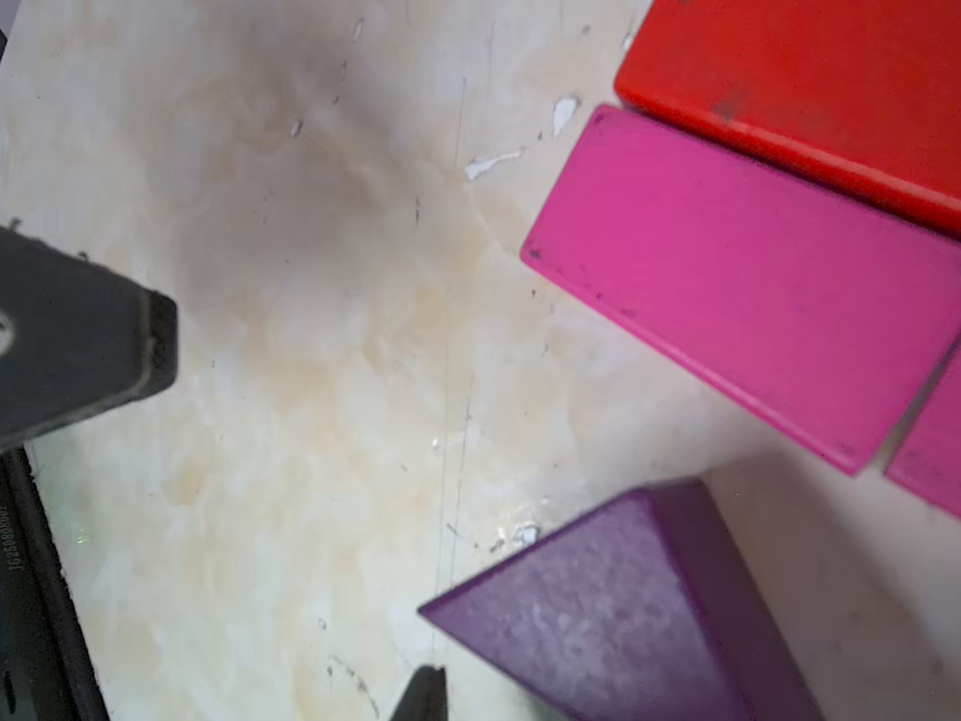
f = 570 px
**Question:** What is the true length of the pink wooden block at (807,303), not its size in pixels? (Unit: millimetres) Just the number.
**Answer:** 60

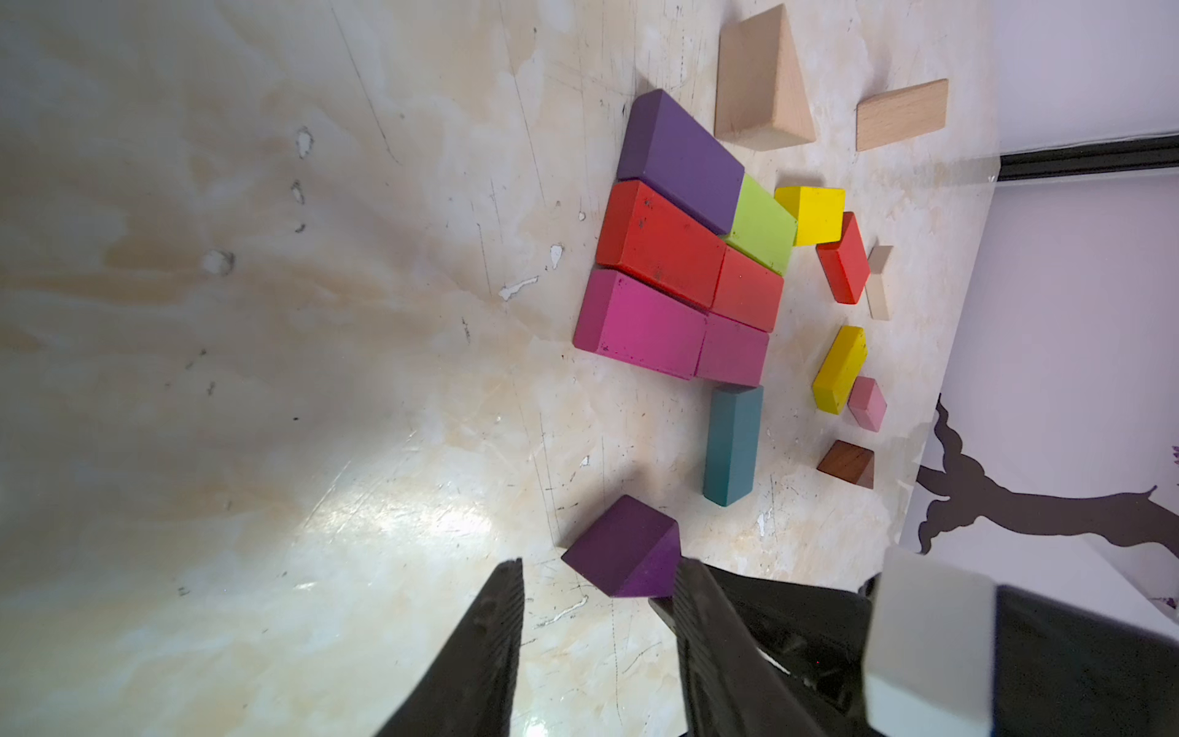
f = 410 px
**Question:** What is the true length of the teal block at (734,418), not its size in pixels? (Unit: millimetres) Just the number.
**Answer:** 63

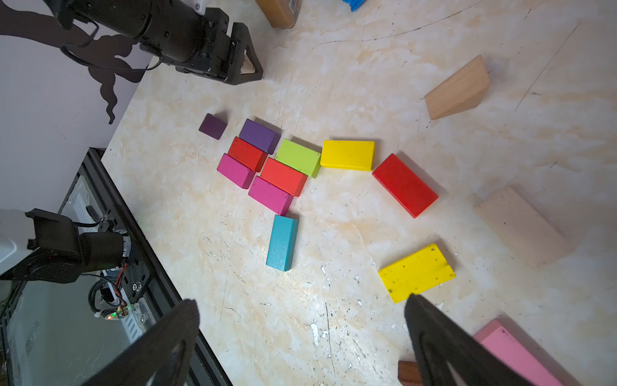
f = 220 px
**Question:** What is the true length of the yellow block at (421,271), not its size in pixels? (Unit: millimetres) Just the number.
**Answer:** 60

